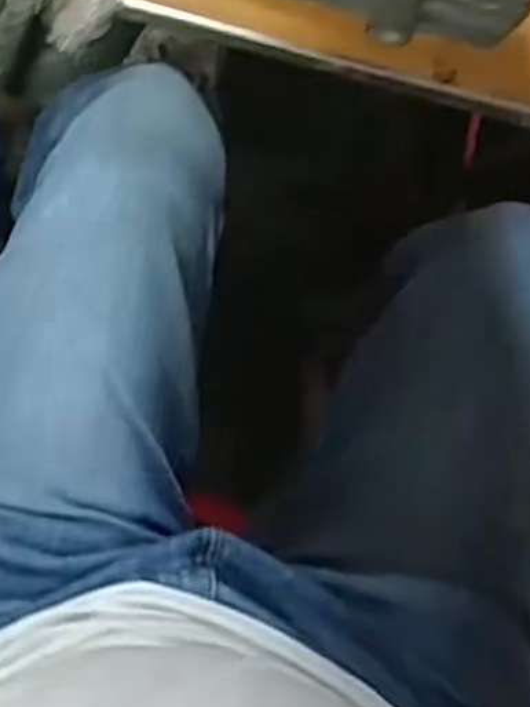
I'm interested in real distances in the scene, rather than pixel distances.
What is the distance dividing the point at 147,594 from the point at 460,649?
0.594ft

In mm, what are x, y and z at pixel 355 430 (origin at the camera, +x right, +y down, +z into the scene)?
(58, 48, 643)

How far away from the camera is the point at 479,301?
63.9 centimetres

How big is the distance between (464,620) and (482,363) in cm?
15.5

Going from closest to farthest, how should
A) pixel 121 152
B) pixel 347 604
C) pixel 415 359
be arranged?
pixel 121 152
pixel 347 604
pixel 415 359

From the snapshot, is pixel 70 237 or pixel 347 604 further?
pixel 347 604

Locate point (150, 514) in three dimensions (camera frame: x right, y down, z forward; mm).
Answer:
(-69, 93, 564)

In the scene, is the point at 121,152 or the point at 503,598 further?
the point at 503,598

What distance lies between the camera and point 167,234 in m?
0.519

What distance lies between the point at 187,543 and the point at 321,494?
103mm

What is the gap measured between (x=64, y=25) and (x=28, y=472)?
0.255m

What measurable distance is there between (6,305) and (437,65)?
0.291 m

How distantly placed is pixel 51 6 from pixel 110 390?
0.755 feet

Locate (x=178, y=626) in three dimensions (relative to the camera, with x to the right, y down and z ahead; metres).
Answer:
(-0.047, 0.139, 0.511)

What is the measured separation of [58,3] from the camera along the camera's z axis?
0.517m

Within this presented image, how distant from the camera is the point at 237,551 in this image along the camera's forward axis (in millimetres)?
574

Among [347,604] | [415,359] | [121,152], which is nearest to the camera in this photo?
[121,152]

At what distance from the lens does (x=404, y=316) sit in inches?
25.71

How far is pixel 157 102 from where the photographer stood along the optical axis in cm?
51.7

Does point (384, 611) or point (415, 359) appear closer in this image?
point (384, 611)

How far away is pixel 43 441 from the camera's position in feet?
1.639

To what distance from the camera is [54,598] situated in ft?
1.705

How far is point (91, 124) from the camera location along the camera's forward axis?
52.1 cm
